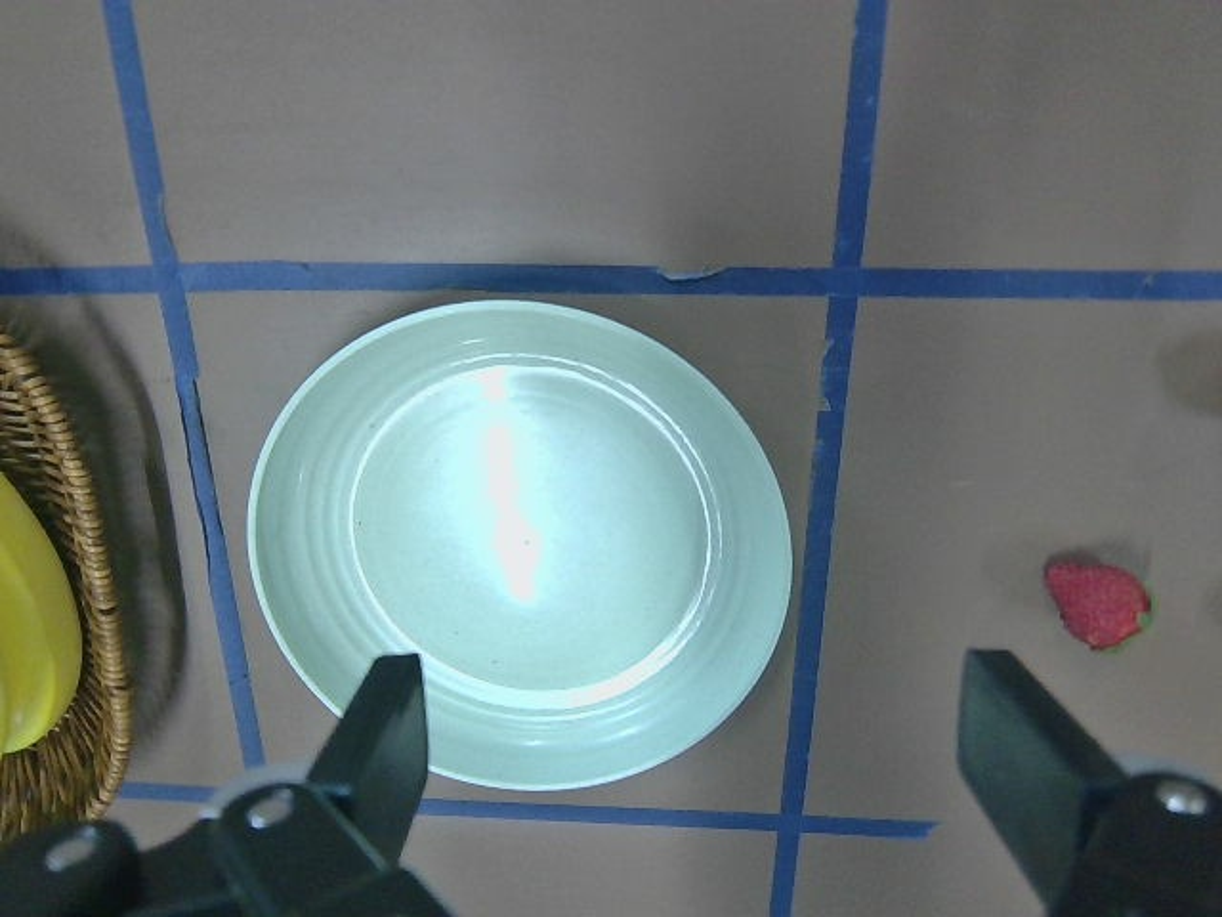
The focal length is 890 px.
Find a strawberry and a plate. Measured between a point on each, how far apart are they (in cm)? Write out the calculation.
Strawberry: pixel (1100, 600), depth ≈ 31.6 cm
Plate: pixel (506, 491), depth ≈ 33.3 cm
Offset across the image ≈ 21.6 cm
Depth offset = 33.3 - 31.6 = 1.7 cm
Straight-line distance = √(offset across the image² + depth offset²) = √(21.6² + 1.7²) = 21.7 cm
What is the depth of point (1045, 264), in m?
0.296
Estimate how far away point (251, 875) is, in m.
0.088
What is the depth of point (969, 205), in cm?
29.1
